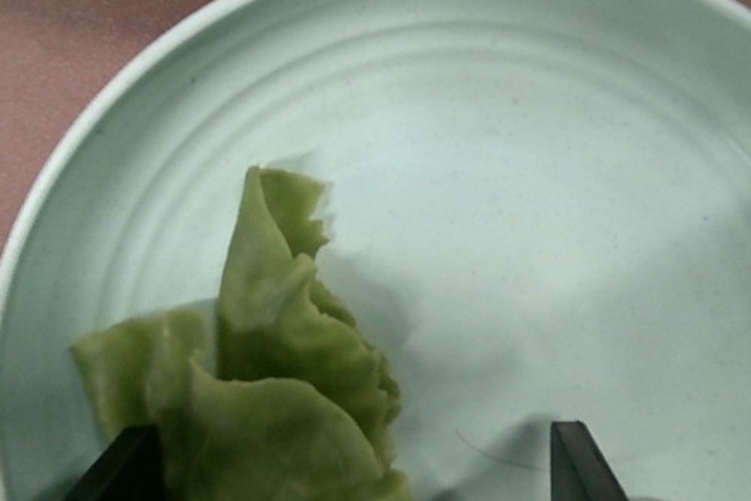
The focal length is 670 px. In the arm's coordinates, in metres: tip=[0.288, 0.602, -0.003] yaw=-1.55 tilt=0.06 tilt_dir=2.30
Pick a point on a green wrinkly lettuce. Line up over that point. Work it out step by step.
Green wrinkly lettuce: pixel (269, 436)
Going straight down, the gripper lands at: (358, 432)
Gap right in the picture: about -0.014 m
Gap up in the picture: about 0.017 m
Picture right, in the arm's axes = (cos(yaw), sin(yaw)) = (cos(-1.55), sin(-1.55)) = (0.021, -1.000)
Picture up, in the arm's axes = (-sin(yaw), cos(yaw)) = (1.000, 0.021)
Move = gap right * picture right + gap up * picture up = -0.014 * (0.021, -1.000) + 0.017 * (1.000, 0.021) = (0.017, 0.014) m
New position = tip + move = (0.288, 0.602) + (0.017, 0.014) = (0.305, 0.616) m
Length of the move = sqrt(0.017^2 + 0.014^2) = 0.022 m
Lined up before moving (within 0.02 m)? 0.022 >= 0.02, so no
